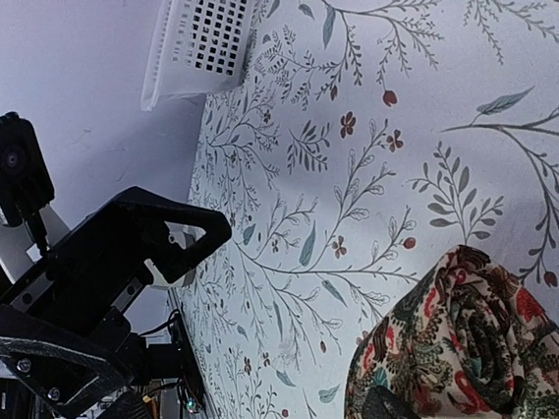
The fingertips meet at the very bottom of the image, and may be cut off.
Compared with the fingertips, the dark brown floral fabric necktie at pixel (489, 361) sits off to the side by 0.080 m right.
